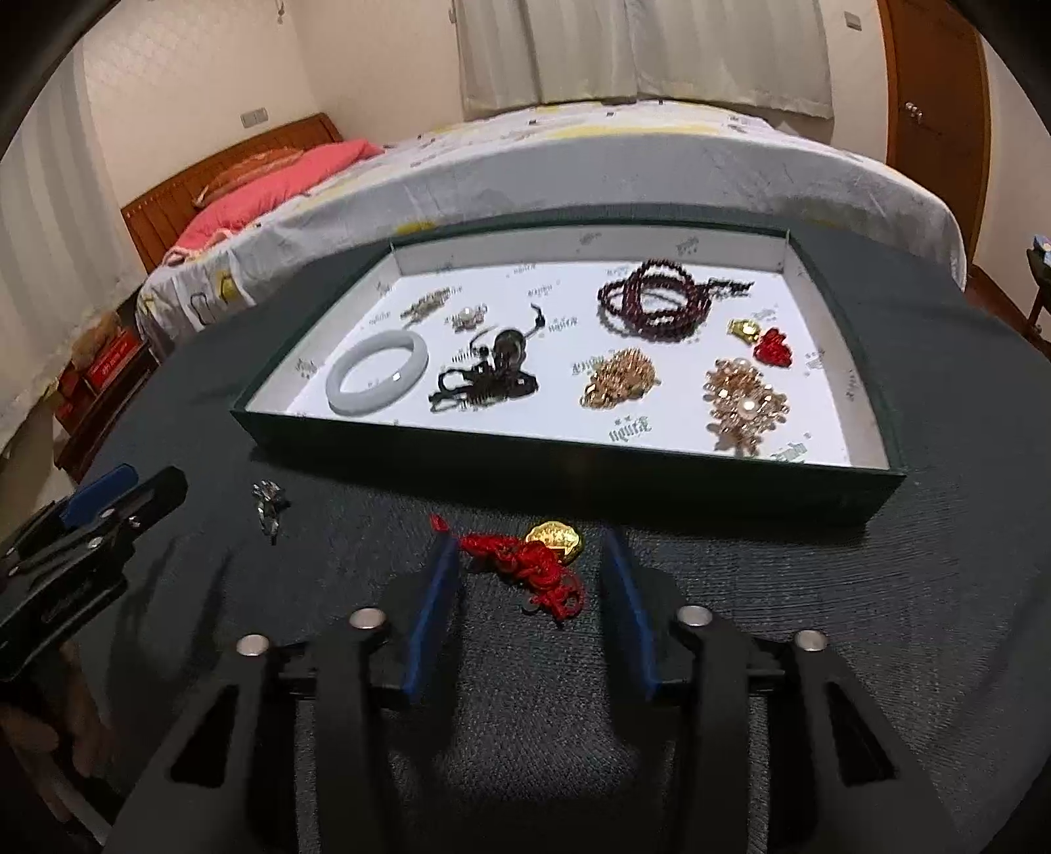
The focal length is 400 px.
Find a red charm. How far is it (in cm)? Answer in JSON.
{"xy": [556, 588], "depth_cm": 12.7}
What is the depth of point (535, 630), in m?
0.12
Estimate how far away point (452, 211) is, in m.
0.50
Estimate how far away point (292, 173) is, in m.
1.00
